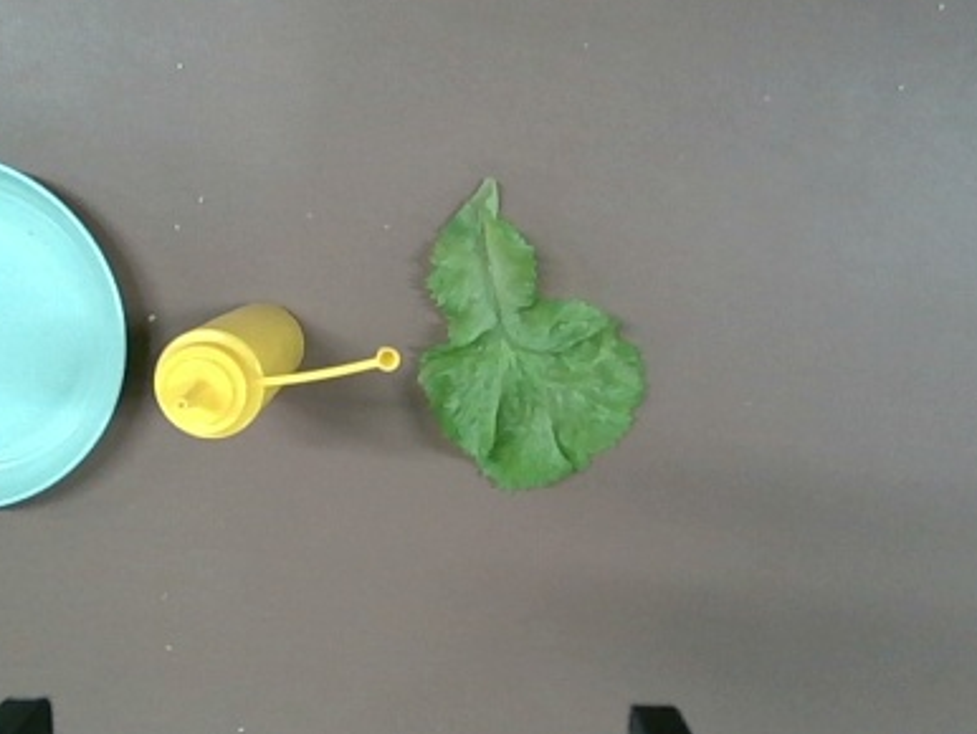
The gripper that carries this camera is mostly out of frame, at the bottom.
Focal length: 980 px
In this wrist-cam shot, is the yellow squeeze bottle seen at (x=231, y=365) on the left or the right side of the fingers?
Pretty sure it's left.
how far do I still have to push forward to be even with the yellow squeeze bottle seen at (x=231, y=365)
24.7 centimeters or so.
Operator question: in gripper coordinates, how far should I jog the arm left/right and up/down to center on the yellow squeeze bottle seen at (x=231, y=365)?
Go 6.2 centimeters to the left and 3.4 centimeters up.
